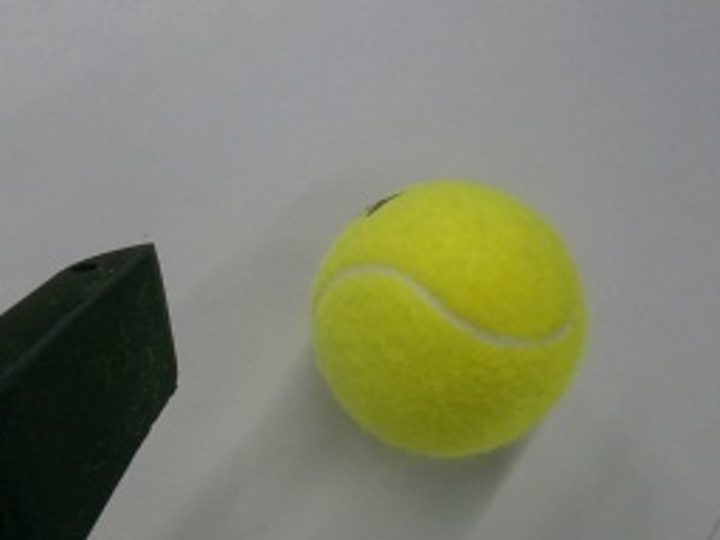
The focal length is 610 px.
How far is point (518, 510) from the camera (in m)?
0.170
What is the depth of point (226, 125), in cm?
19.5
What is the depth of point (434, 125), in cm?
21.6
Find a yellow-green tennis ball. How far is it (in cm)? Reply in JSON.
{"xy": [448, 288], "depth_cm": 12.3}
